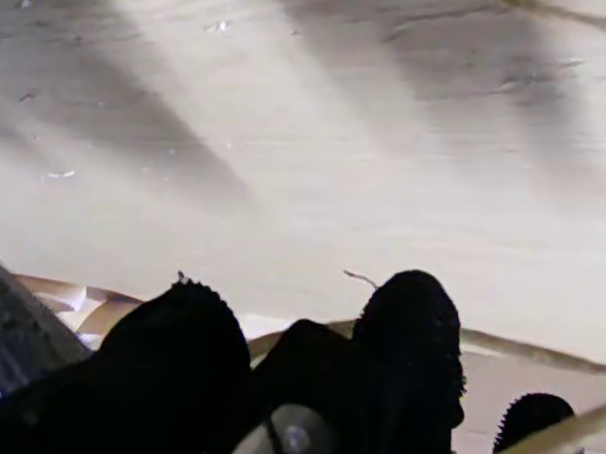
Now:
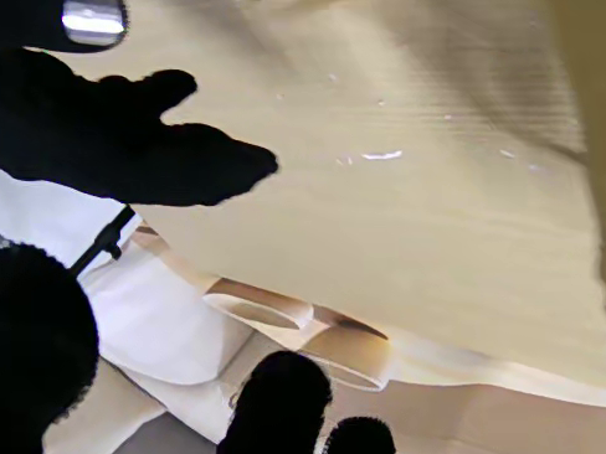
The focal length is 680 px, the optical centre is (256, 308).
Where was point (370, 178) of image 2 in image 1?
[41, 188]
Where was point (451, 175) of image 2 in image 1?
[92, 185]
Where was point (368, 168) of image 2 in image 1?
[35, 180]
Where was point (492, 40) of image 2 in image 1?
[57, 97]
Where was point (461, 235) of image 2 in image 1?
[127, 224]
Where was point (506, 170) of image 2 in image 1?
[124, 180]
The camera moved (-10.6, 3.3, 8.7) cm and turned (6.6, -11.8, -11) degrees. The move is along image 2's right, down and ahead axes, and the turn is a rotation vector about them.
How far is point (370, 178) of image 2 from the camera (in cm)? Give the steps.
Match in image 1: (41, 188)
Lens distortion: small
Without the rotation = (41, 188) rotated by (-6.6, 11.8, 11) degrees = (207, 247)
Disparity in x = 207 - 370 = -163 px
Pixels from centre = 207 - 256 = -49 px
Depth = (focal length × move right - pixels from centre × move ahead) / disparity = (680 × (-10.6) - (-49) × 8.7) / (-163) = (-7208 - (-426.3)) / (-163) = -6781.7 / (-163) = 41.6 cm
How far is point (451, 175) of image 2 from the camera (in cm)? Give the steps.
Match in image 1: (92, 185)
Lens distortion: small
Without the rotation = (92, 185) rotated by (-6.6, 11.8, 11) degrees = (254, 252)
Disparity in x = 254 - 451 = -197 px
Pixels from centre = 254 - 256 = -2 px
Depth = (focal length × move right - pixels from centre × move ahead) / disparity = (680 × (-10.6) - (-2) × 8.7) / (-197) = (-7208 - (-17.4)) / (-197) = -7190.6 / (-197) = 36.5 cm
